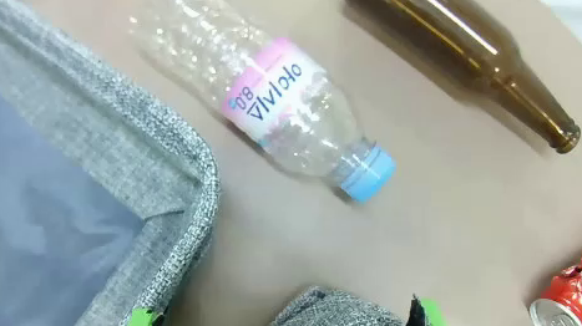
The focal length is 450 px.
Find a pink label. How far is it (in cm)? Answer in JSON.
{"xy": [264, 96], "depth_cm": 24.0}
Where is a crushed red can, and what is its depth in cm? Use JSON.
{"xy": [568, 307], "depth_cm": 25.1}
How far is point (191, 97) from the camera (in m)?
0.27
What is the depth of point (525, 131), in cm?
30.7
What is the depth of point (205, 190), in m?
0.17
